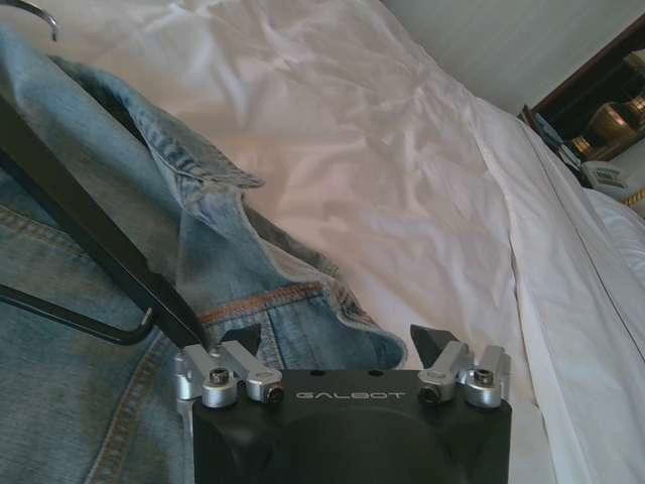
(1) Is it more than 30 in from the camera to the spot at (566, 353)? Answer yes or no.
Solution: no
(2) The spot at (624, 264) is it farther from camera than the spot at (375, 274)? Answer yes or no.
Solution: yes
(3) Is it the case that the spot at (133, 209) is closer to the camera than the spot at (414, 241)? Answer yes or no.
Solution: yes
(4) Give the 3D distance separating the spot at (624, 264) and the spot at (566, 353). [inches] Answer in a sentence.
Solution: That's roughly 18.2 in.
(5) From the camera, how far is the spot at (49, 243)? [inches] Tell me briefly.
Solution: 9.5 in or so.
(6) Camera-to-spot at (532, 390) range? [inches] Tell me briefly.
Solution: 18.3 in or so.
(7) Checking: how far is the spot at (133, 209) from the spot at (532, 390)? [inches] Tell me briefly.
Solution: Just about 18.6 in.
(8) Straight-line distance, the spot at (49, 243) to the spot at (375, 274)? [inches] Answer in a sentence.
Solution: I'd say 11.2 in.
